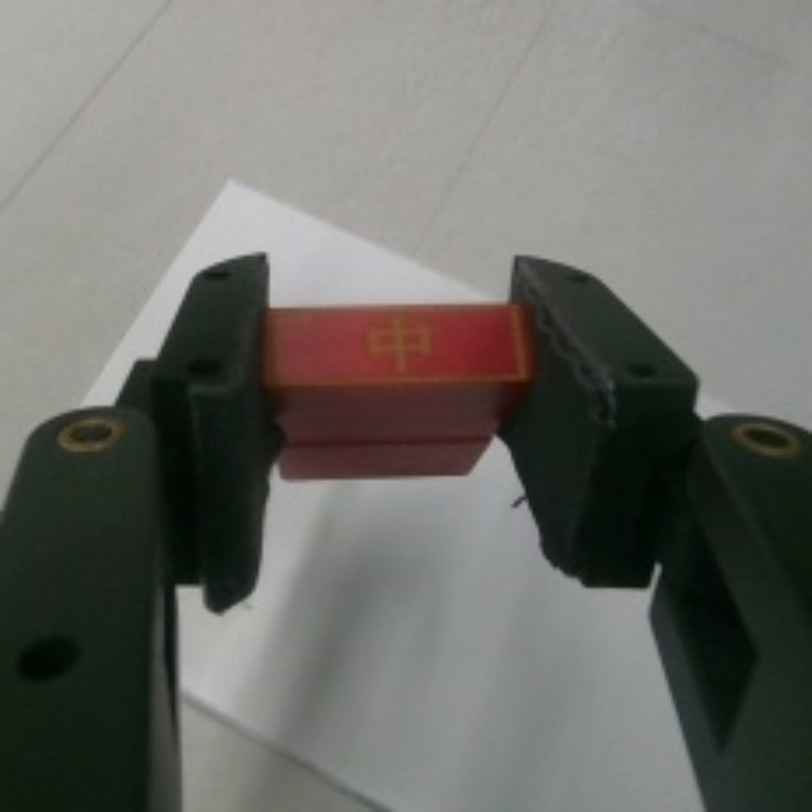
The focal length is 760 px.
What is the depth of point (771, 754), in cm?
6.0
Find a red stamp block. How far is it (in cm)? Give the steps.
Pixel: (393, 379)
Edge pixels: (274, 392), (512, 392)
Size in the image = 512 − 274 = 238 px
Actual size ≈ 3.2 cm
Depth = focal length × actual size ÷ size in the image = 760 × 3.2 ÷ 238 = 10.2 cm
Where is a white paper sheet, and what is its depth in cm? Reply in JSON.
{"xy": [418, 638], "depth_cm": 14.9}
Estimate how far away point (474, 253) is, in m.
0.180
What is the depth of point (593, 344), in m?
0.088
